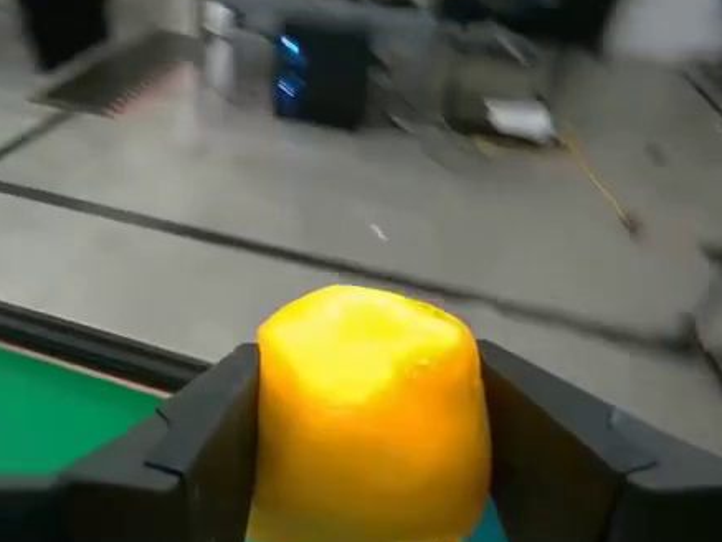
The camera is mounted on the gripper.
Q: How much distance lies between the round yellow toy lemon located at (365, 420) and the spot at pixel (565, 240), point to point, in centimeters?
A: 213.0 centimeters
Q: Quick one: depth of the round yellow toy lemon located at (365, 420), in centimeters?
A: 8.2 centimeters
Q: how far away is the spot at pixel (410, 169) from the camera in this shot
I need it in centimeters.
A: 237.6 centimeters
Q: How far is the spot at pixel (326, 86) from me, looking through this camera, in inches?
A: 98.5 inches
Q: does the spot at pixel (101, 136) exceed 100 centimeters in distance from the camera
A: yep
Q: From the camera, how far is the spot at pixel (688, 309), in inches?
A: 72.1 inches
